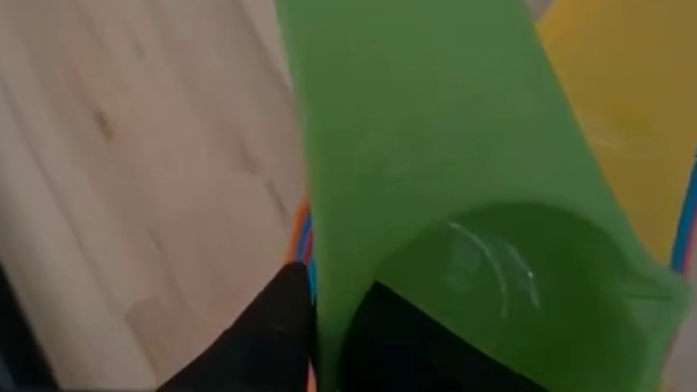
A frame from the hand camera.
In camera coordinates, the spot at pixel (198, 304) has a depth of 18.8 centimetres.
Weighing the spot at pixel (235, 67) against the spot at pixel (384, 108) for camera distance, the nearer is the spot at pixel (384, 108).
The spot at pixel (198, 304) lies at a distance from the spot at pixel (235, 67) of about 8.4 centimetres.
Comparing the spot at pixel (406, 369) and the spot at pixel (39, 139), the more distant object is the spot at pixel (39, 139).
